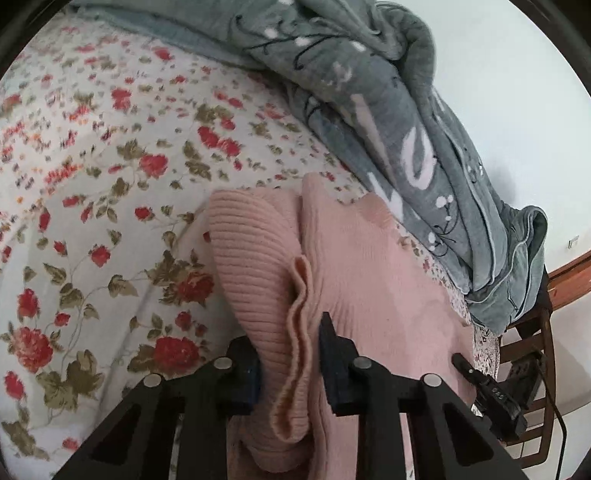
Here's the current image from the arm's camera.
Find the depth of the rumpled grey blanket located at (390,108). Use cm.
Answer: 23.0 cm
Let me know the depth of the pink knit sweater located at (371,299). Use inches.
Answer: 6.5 in
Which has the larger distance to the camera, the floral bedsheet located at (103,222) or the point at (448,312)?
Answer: the point at (448,312)
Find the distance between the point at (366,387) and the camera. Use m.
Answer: 0.063 m
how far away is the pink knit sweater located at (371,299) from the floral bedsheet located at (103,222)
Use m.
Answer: 0.178 m
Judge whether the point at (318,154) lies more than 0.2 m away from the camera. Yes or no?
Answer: yes
